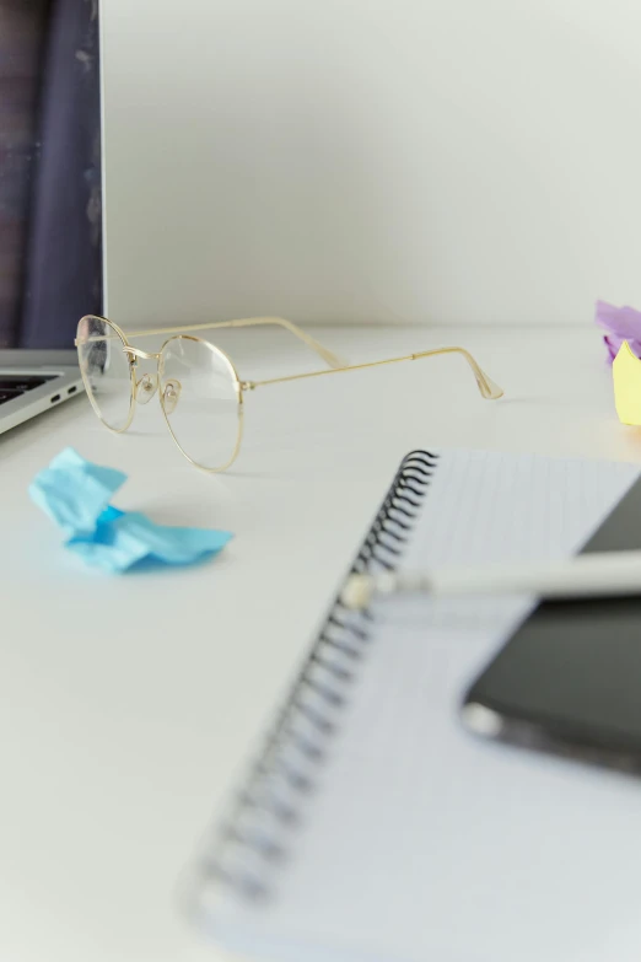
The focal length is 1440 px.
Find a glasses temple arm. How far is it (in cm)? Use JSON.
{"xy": [477, 370], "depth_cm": 57.7}
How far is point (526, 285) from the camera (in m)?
0.743
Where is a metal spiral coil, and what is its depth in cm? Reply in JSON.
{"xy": [311, 709], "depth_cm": 35.5}
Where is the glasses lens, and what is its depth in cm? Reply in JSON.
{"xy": [200, 402], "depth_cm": 53.1}
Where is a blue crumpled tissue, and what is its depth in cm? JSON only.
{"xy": [111, 524], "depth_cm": 44.4}
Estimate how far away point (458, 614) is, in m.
0.389
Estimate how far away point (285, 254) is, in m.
0.765
